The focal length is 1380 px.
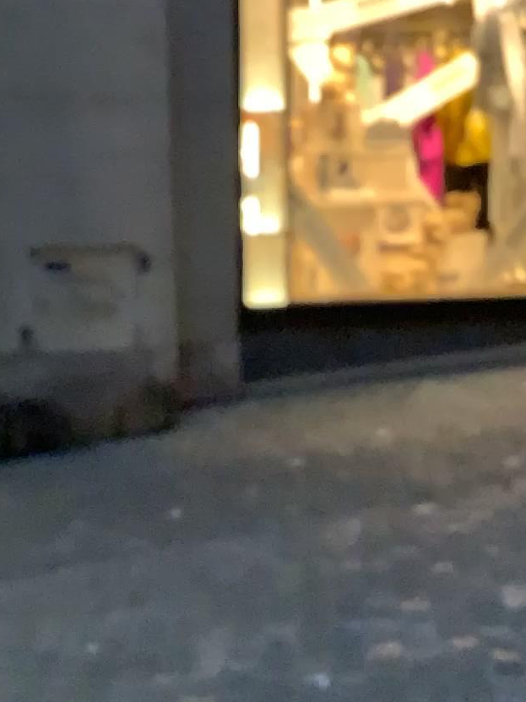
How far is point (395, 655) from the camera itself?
3751 millimetres

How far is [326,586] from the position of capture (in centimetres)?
444

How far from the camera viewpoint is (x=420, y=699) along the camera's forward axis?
135 inches

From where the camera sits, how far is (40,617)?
4.43 metres
